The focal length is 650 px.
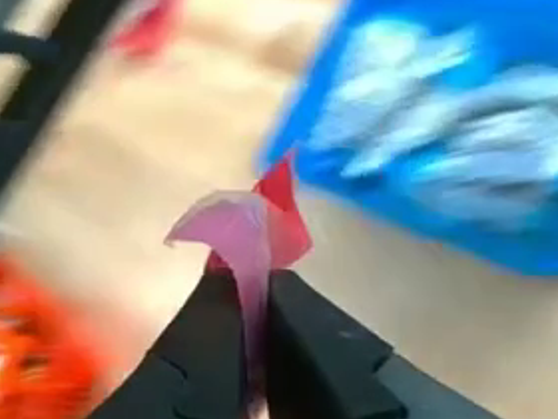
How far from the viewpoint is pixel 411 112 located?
1.010 feet

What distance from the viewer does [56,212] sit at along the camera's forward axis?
503 mm

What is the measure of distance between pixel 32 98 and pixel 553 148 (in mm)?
461

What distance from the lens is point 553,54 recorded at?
11.75 inches

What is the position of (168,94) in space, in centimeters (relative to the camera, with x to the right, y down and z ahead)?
(-8.5, -8.8, 48.5)

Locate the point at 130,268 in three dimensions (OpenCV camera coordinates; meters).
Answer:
(-0.102, 0.040, 0.434)

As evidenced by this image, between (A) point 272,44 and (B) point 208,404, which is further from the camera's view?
(A) point 272,44

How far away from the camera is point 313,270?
35.8cm

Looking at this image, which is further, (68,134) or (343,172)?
(68,134)

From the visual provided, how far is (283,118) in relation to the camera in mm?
331

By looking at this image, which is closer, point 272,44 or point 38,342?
point 38,342

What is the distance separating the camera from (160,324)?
40.1 centimetres

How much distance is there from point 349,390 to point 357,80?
0.28 meters

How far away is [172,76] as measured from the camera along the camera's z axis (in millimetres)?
491

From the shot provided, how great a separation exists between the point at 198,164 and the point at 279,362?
359mm

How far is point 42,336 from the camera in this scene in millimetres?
391

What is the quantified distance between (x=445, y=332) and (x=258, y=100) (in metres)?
0.20
